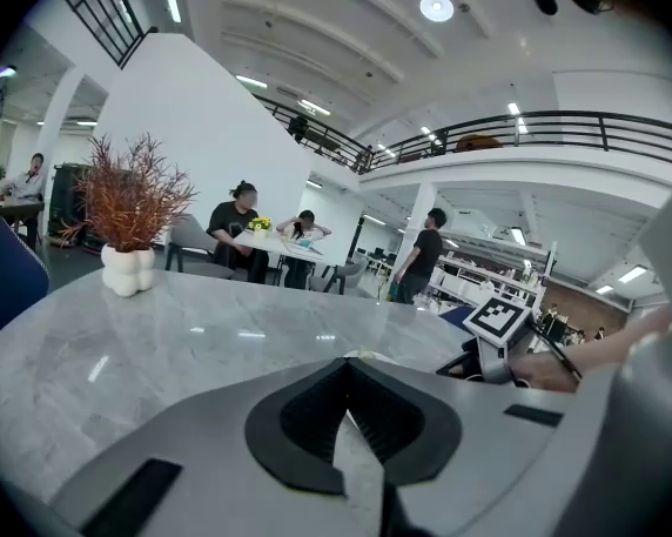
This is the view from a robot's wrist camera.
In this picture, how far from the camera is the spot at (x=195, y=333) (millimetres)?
It's about 228 mm away.
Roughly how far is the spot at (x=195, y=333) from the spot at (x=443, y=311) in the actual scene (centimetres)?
My estimate is 277.3 cm.
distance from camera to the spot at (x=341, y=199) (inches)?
Roughly 220.1 in from the viewpoint.
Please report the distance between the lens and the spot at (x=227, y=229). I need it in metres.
1.547 m or so.
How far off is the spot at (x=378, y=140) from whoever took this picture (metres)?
The spot at (x=378, y=140) sits about 6.384 m away.
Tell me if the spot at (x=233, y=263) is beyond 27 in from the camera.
yes
